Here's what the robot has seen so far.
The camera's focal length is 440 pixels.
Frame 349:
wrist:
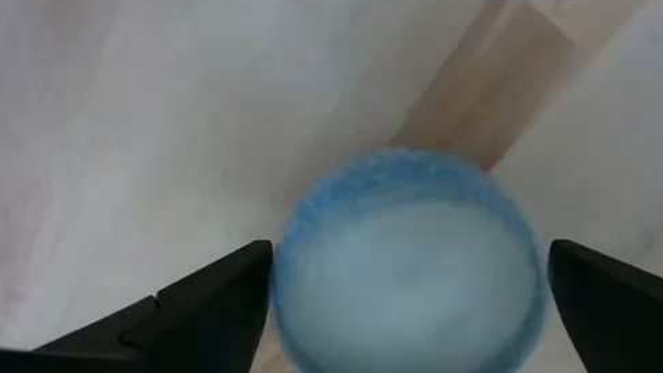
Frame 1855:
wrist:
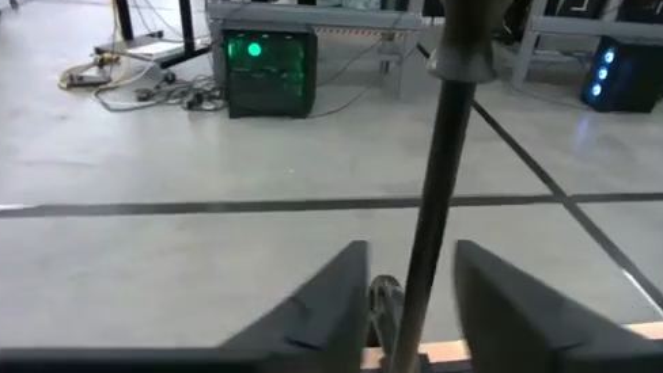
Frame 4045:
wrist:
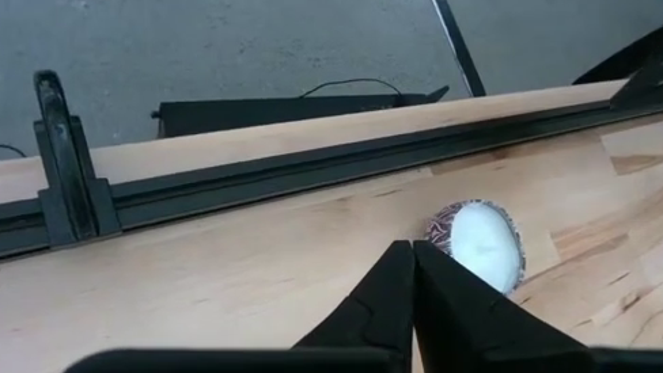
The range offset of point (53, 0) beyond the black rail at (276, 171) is 92 centimetres.
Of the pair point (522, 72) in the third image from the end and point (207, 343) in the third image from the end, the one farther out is point (522, 72) in the third image from the end.
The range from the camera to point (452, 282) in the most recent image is 8 centimetres.
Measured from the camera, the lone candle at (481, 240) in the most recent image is 25 centimetres away.
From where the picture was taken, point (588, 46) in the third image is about 198 centimetres away.
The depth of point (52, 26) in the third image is 114 centimetres.
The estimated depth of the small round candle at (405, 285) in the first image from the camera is 10 centimetres.
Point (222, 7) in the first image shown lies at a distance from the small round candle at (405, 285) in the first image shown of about 8 centimetres.
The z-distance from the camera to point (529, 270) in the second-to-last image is 156 centimetres.
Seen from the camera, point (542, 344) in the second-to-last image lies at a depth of 6 centimetres.
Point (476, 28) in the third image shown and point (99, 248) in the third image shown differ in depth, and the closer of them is point (99, 248) in the third image shown.
